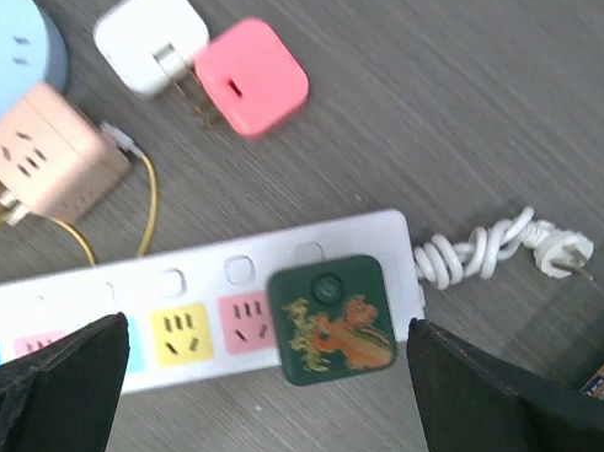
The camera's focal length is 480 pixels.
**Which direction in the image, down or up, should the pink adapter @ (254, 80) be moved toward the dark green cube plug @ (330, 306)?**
down

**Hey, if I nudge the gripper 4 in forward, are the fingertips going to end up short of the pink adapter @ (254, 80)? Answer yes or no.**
Yes

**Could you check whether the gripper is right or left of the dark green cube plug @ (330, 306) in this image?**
left

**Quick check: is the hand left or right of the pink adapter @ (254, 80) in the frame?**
right

